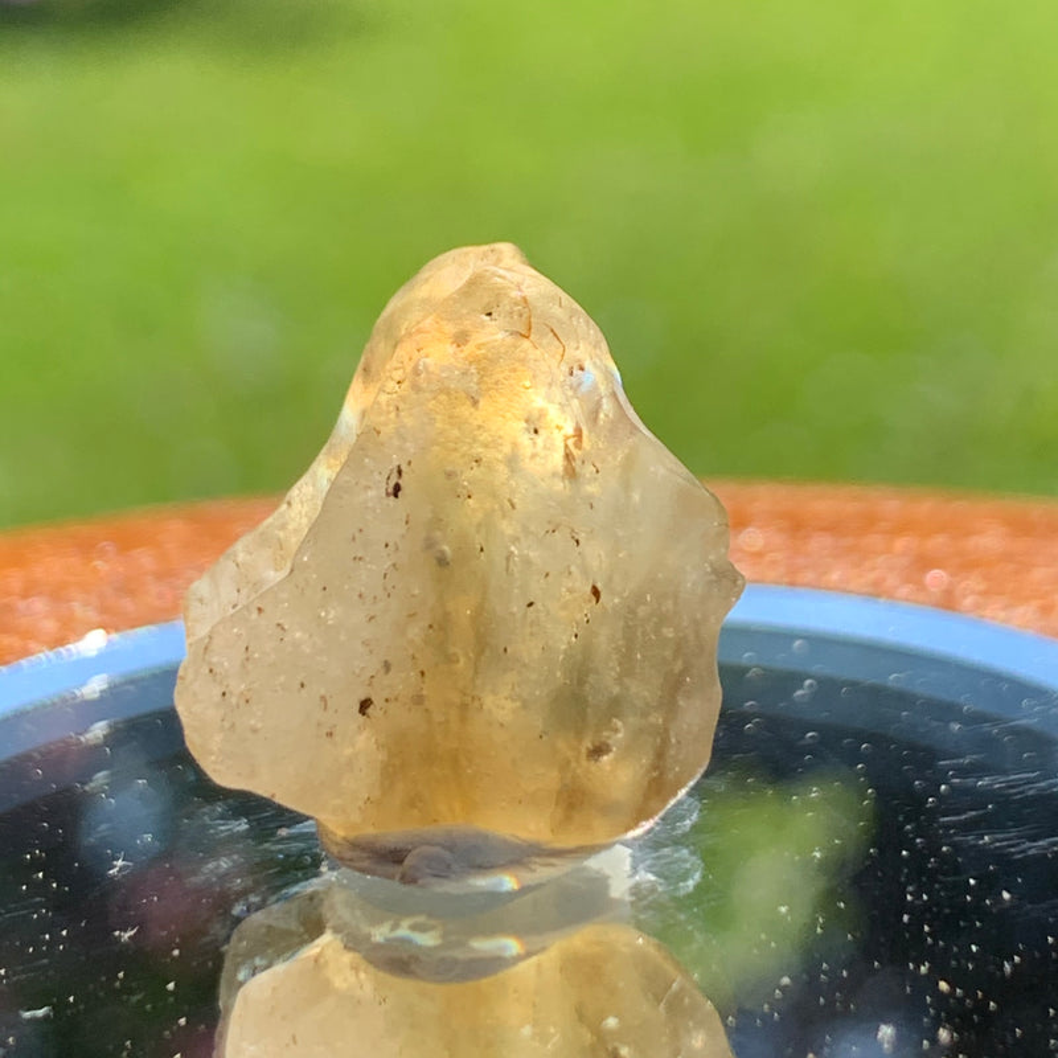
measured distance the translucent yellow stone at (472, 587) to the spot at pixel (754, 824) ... 1.7 cm
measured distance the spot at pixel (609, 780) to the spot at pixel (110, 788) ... 2.4 cm
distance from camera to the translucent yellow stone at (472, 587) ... 7.8 cm
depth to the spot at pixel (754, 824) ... 8.7 cm
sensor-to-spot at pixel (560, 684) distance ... 7.8 cm
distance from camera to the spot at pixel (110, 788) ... 9.1 cm
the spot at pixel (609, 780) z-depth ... 7.9 cm
